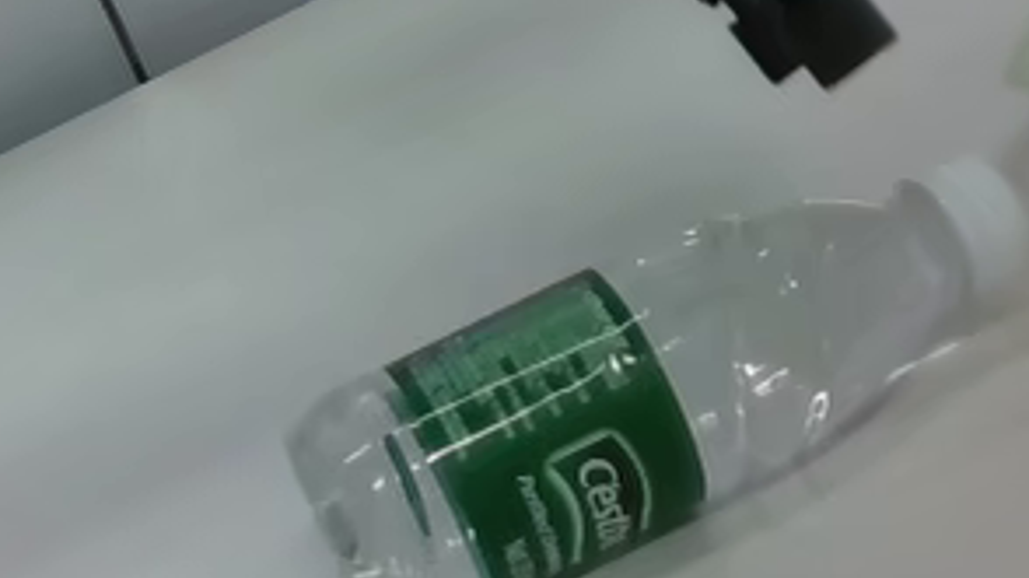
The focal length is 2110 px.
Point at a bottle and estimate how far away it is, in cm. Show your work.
Location: (565, 429)
Edge pixels: (331, 543), (1023, 212)
Apparent span = √((1023 − 331)² + (543 − 212)²) = 767 px
Actual span ≈ 17.7 cm
Distance = focal length × actual span ÷ apparent span = 2110 × 17.7 ÷ 767 = 48.7 cm
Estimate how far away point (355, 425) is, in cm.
47.1
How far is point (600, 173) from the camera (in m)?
0.667
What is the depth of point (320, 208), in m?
0.722
